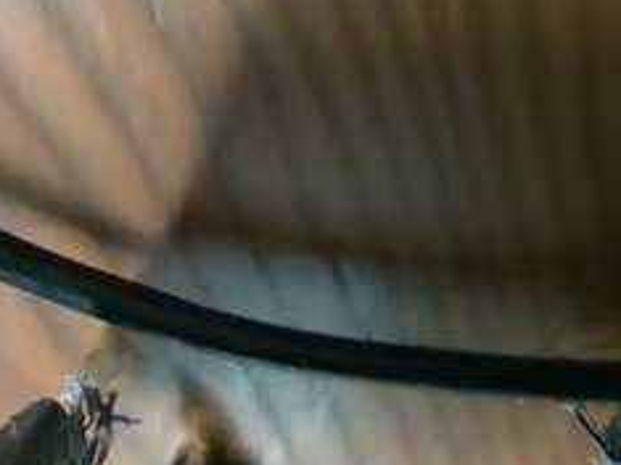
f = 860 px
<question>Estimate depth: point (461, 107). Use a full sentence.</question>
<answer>Judging by eye, point (461, 107) is 7.4 centimeters from the camera.</answer>
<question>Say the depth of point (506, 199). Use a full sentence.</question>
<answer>Point (506, 199) appears at a camera distance of 8.2 centimeters.</answer>
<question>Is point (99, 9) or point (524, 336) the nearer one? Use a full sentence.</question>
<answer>Weighing point (99, 9) against point (524, 336) for camera distance, the nearer is point (99, 9).</answer>
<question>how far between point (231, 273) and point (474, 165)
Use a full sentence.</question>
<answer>A straight line from point (231, 273) to point (474, 165) would be 2.9 centimeters long.</answer>
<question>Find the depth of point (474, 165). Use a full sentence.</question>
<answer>From the viewpoint of this photo, point (474, 165) is 7.9 centimeters away.</answer>
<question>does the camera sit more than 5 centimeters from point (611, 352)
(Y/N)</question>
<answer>Y.</answer>
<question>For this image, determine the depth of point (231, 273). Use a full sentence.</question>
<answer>Judging by eye, point (231, 273) is 9.3 centimeters from the camera.</answer>
